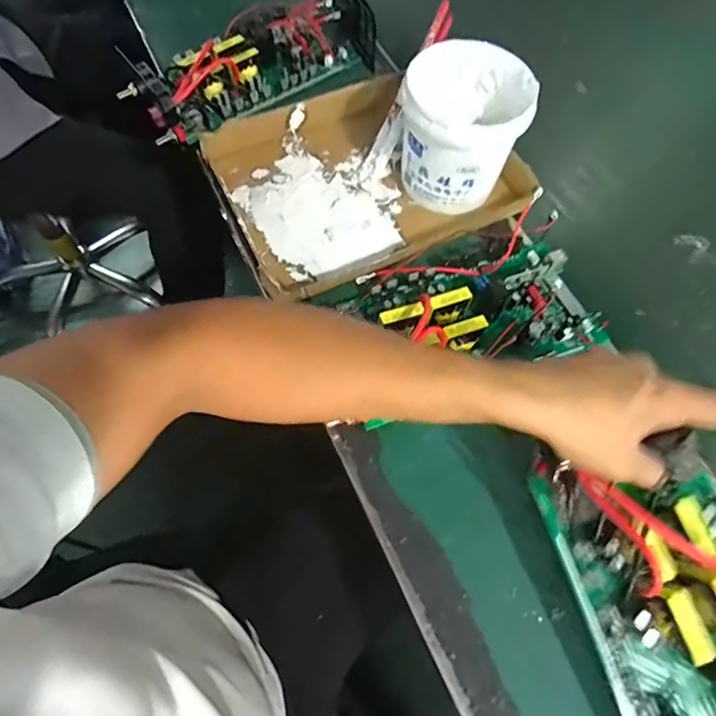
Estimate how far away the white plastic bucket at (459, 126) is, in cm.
50.0
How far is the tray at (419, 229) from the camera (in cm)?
54.3
